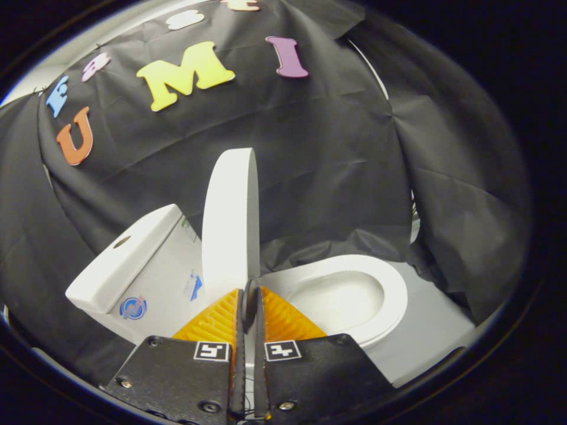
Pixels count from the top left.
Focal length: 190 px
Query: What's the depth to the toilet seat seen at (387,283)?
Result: 41.9 cm
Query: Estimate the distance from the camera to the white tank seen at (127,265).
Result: 19.6 cm
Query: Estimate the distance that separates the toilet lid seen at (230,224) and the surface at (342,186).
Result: 95.1 cm
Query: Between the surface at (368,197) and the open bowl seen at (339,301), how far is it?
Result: 71.8 cm
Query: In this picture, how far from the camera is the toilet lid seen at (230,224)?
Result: 14.6 cm
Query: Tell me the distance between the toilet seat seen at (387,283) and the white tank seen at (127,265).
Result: 57.2 cm
